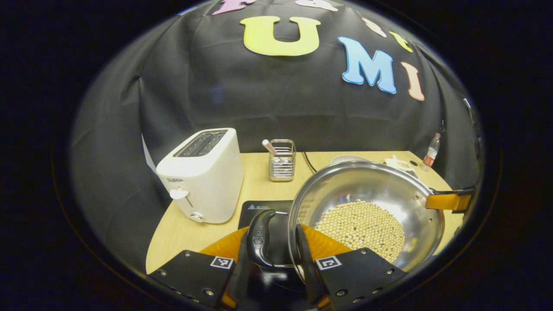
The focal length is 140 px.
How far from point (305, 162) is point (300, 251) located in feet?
1.52

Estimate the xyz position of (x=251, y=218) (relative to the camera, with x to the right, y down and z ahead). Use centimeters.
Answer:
(-4.9, 13.4, 24.3)

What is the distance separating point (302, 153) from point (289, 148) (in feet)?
0.51

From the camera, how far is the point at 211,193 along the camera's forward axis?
0.716 ft

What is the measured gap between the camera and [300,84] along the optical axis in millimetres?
471

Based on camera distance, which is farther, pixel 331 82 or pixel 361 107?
pixel 361 107

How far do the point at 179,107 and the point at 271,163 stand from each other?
485 millimetres

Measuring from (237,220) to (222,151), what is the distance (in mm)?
188

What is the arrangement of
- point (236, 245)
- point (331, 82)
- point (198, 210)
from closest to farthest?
point (236, 245)
point (198, 210)
point (331, 82)

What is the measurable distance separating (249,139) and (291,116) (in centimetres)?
20.7

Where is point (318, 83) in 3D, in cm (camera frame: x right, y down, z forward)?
(17.1, -34.9, 47.0)

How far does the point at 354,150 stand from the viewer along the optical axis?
65.5 cm

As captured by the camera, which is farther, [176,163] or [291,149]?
[291,149]

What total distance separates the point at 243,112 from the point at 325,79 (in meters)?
0.38

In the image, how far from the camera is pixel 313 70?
43.8 cm

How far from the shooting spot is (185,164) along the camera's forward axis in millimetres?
193

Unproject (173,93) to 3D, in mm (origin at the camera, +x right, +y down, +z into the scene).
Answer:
(-447, -317, 407)

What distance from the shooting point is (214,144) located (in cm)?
28.0

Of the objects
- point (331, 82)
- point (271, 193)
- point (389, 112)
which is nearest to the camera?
point (271, 193)

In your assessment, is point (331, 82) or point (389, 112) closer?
point (331, 82)

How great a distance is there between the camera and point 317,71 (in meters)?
0.44

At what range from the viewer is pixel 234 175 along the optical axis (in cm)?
33.3

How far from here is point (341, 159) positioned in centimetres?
50.8
